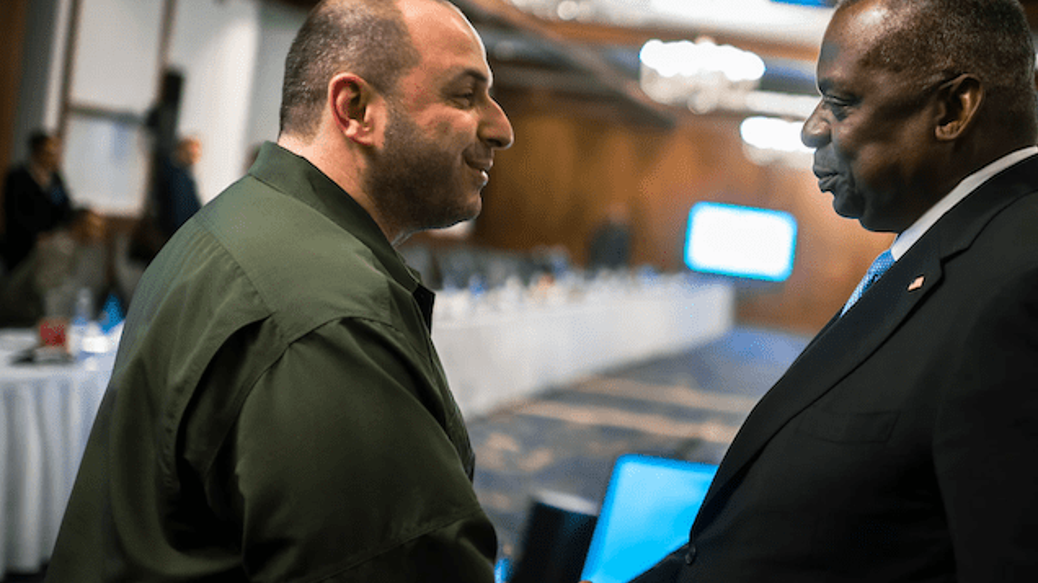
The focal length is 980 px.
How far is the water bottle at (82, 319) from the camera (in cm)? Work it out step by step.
Endpoints: (89, 290), (74, 357)
Actual size ≈ 29.4 cm
Apparent size = √((89 - 74)² + (357 - 290)²) = 69 px
Depth = focal length × actual size / apparent size = 980 × 29.4 / 69 = 417.6 cm
